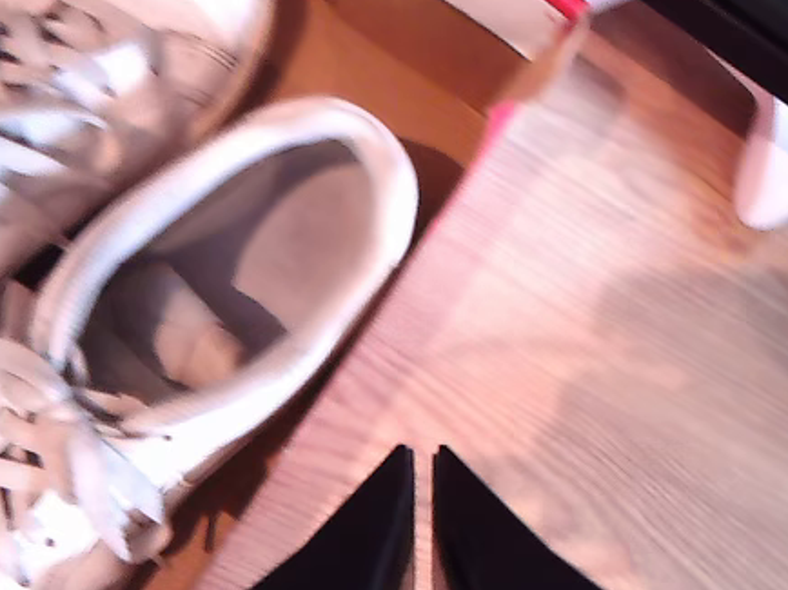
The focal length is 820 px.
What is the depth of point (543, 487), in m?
0.34
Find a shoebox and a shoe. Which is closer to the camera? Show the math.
Shoebox: pixel (416, 19), depth ≈ 31.2 cm
Shoe: pixel (0, 511), depth ≈ 25.5 cm
Compare the depths: 25.5 < 31.2
Answer: shoe
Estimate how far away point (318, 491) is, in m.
0.33
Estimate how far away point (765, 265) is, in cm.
36.8
